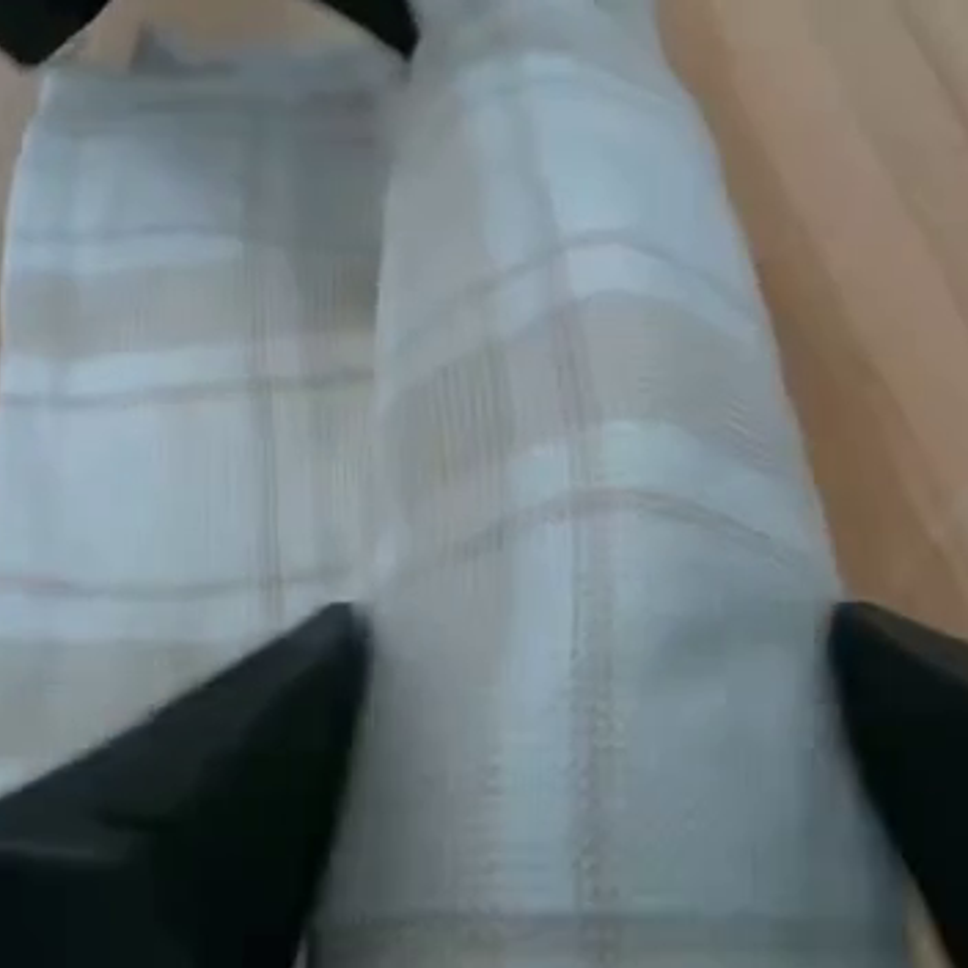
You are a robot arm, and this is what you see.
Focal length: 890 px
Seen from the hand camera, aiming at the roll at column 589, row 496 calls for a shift up.
